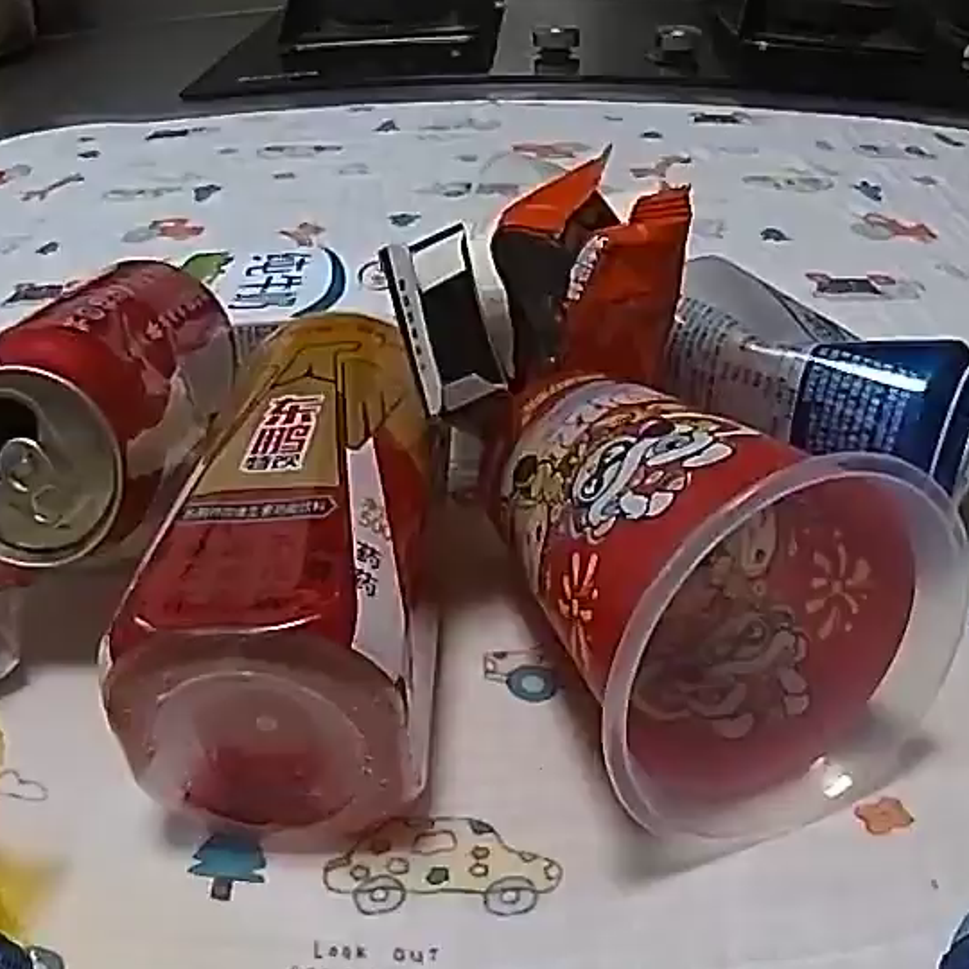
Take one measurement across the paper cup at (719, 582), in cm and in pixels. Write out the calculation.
True size ≈ 8.7 cm
Edge pixels: (649, 828), (762, 434)
Apparent size = sqrt((762 - 649)^2 + (828 - 434)^2) = 410 px
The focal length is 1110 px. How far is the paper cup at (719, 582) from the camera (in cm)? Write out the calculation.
Depth = focal length * true size / apparent size = 1110 * 8.7 / 410 = 23.6 cm
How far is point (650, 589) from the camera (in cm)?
20.3
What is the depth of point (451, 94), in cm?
79.0
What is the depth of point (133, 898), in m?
0.236
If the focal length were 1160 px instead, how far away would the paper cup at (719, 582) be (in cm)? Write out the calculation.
Depth = focal length * true size / apparent size = 1160 * 8.7 / 410 = 24.6 cm
